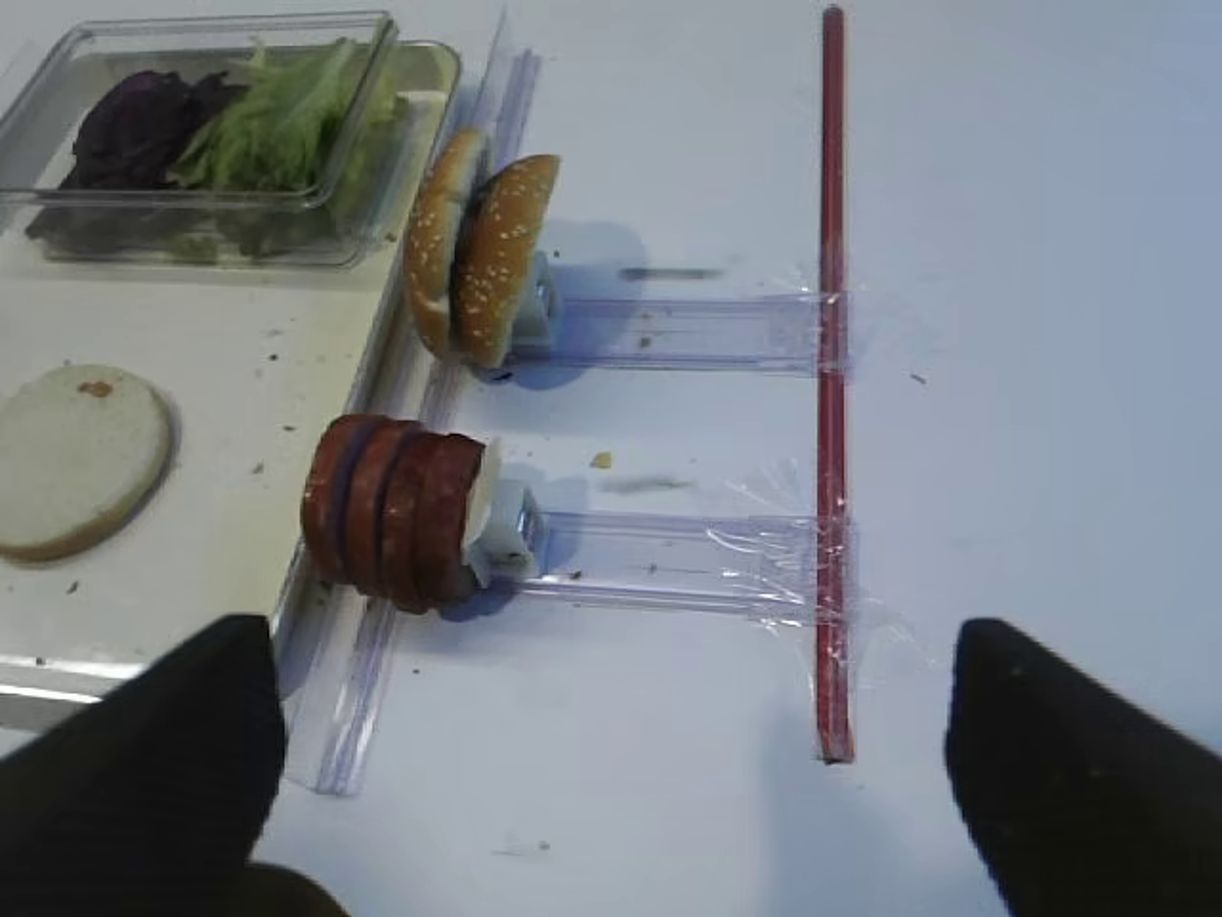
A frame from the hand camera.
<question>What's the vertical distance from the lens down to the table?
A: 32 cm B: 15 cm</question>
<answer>A</answer>
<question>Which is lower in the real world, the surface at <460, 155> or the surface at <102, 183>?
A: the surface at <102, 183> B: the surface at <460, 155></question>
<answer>A</answer>
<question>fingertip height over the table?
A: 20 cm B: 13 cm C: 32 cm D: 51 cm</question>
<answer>A</answer>
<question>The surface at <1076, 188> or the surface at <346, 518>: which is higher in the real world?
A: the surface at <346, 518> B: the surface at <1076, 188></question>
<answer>A</answer>
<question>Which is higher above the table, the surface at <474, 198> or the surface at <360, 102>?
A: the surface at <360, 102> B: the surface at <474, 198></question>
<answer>B</answer>
